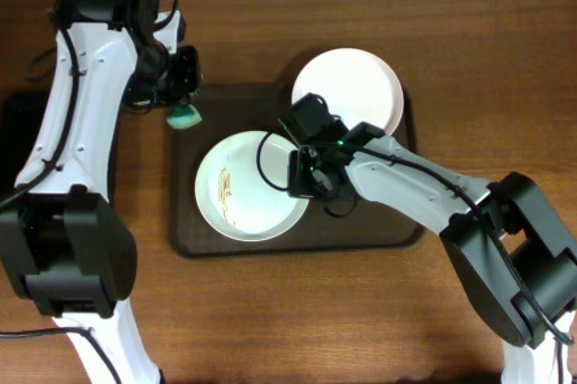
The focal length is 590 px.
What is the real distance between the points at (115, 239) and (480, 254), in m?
0.307
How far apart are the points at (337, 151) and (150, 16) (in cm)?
25.0
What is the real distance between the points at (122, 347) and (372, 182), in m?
0.305
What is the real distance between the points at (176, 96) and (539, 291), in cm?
49.2
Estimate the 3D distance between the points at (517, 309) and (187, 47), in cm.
50.1
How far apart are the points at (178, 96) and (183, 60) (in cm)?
4.7
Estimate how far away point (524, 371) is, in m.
0.609
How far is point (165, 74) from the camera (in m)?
0.720
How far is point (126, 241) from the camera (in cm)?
53.9
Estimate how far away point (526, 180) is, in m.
0.502
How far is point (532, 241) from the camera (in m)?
0.527
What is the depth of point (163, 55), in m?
0.704
